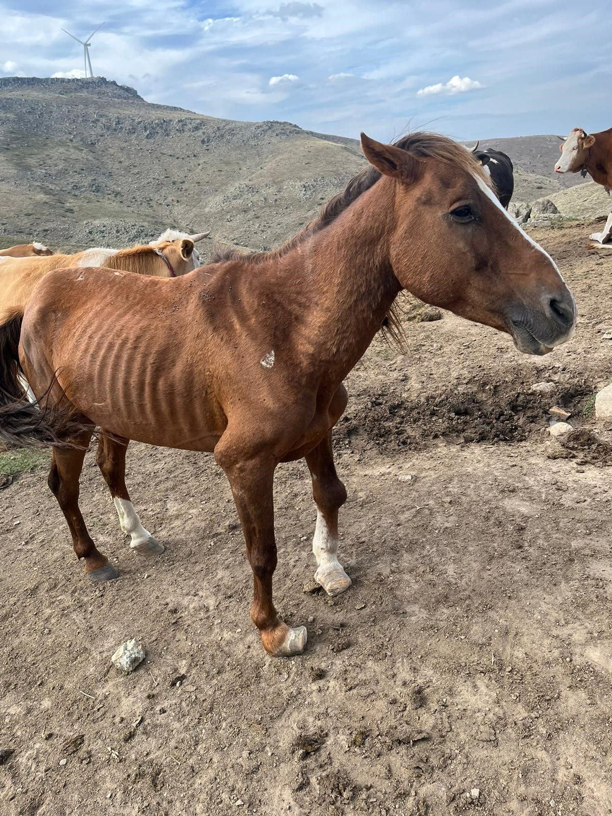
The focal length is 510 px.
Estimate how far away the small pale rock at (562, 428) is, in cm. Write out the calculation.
Edges: (549, 432), (571, 425)
Physical size ≈ 19.9 cm
Size in pixels = sqrt((571 - 549)^2 + (432 - 425)^2) = 23 px
Depth = focal length * physical size / size in pixels = 510 * 19.9 / 23 = 441.3 cm
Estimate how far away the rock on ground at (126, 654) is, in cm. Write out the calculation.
Edges: (140, 643), (116, 668)
Physical size ≈ 19.3 cm
Size in pixels = sqrt((140 - 116)^2 + (668 - 643)^2) = 35 px
Depth = focal length * physical size / size in pixels = 510 * 19.3 / 35 = 281.2 cm
